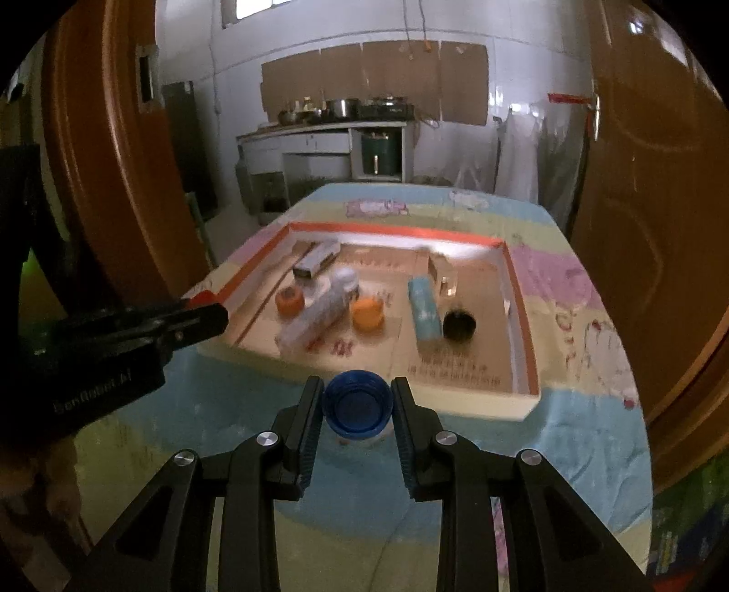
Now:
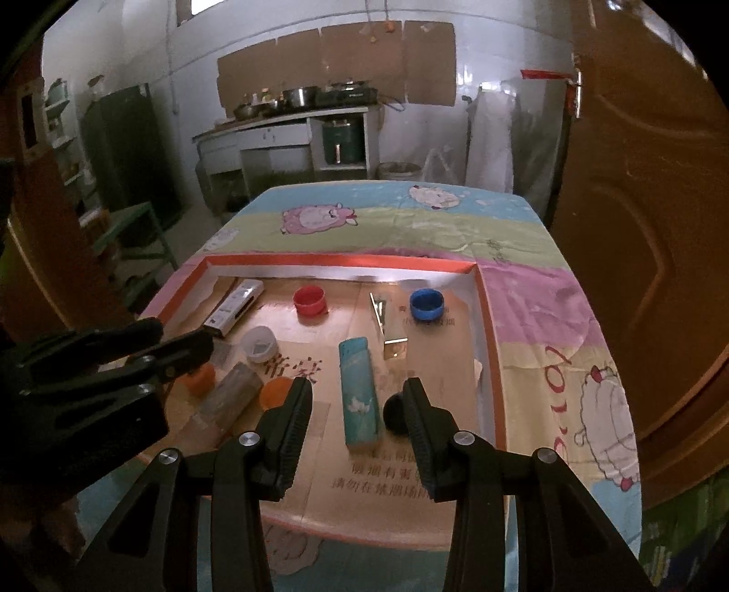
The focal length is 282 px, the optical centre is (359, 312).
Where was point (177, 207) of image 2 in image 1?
[214, 203]
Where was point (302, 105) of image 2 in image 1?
[344, 116]
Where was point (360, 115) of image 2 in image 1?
[398, 129]
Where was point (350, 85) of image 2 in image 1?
[389, 100]
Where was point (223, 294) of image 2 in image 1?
[303, 252]
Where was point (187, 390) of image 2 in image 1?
[277, 311]
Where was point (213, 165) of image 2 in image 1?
[254, 166]
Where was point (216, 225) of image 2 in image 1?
[252, 224]
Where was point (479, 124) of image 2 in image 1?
[508, 143]
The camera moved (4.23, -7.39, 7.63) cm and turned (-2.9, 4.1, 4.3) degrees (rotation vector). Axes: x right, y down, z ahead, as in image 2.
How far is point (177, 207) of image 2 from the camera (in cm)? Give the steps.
Match in image 1: (214, 203)
Lens distortion: too large to triangulate
Estimated depth ≈ 220.2 cm
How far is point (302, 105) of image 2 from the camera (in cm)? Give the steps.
Match in image 1: (344, 116)
Lens distortion: too large to triangulate
Estimated depth ≈ 130.7 cm
